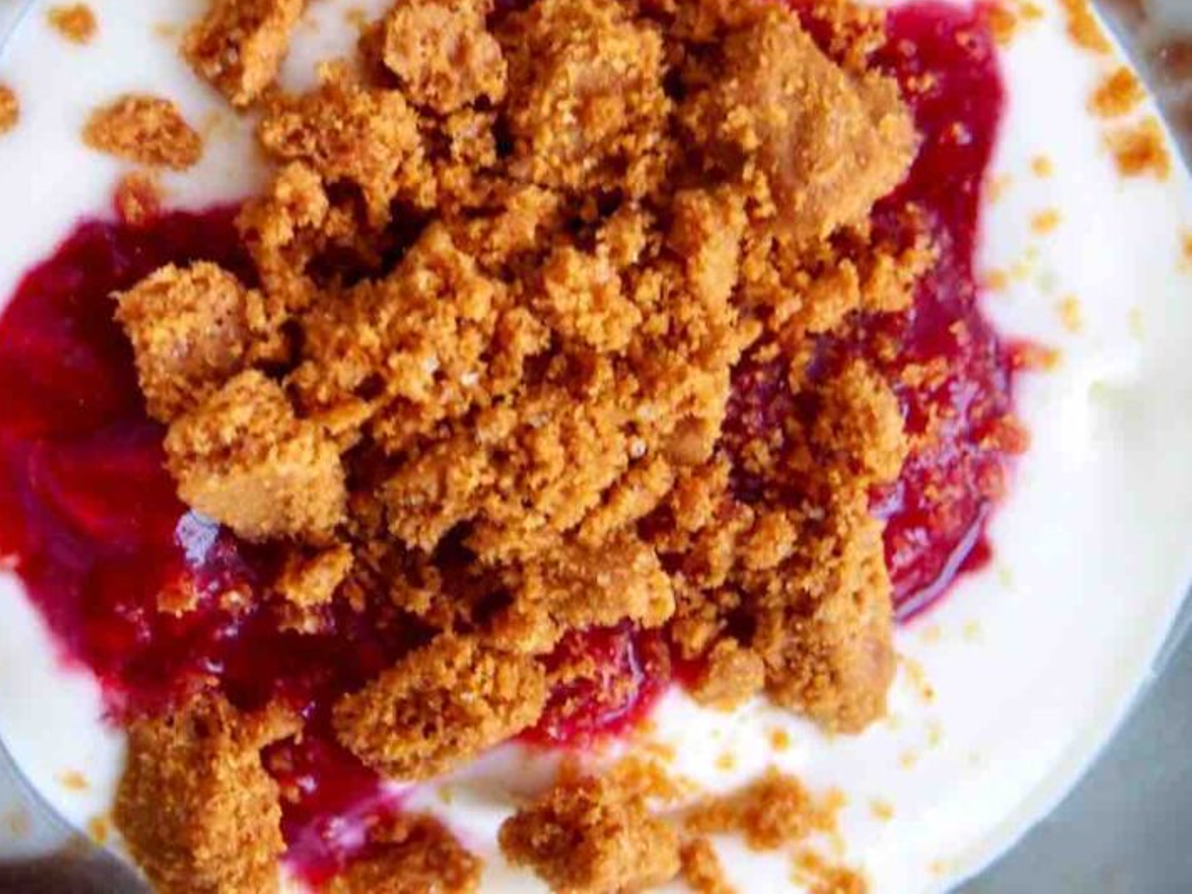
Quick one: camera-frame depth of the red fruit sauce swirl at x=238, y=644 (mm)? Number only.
148

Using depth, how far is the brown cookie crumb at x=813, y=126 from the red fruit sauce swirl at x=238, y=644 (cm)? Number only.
4.1

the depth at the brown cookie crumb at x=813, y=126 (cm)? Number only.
14.5

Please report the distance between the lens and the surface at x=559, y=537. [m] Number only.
0.144

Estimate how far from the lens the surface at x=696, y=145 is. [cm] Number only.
14.7

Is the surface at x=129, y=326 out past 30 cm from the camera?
No.

